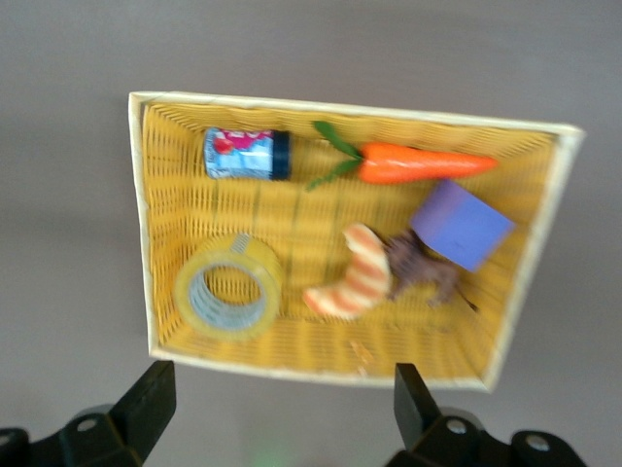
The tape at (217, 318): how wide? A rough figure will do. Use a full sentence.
Width-wise, the tape at (217, 318) comes in at 4 inches.
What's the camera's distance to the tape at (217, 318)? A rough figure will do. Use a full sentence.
The camera is separated from the tape at (217, 318) by 17 inches.
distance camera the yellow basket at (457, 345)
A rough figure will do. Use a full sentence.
In camera coordinates, the yellow basket at (457, 345) has a depth of 18 inches.
